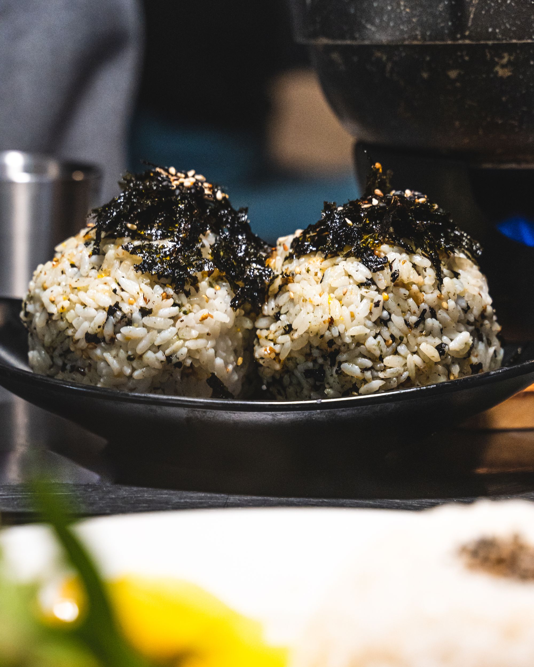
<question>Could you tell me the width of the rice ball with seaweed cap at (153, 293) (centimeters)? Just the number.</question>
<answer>7.8</answer>
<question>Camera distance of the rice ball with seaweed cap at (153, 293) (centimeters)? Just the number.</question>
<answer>37.1</answer>
